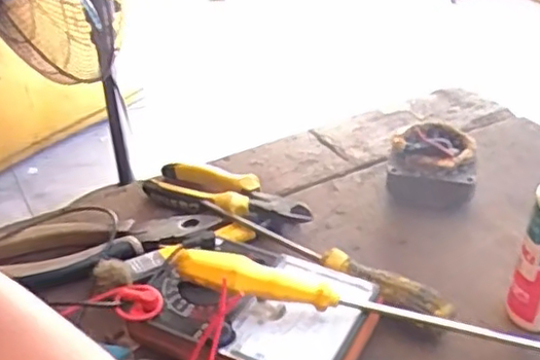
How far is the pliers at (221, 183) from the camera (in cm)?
58.9
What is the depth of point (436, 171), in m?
0.57
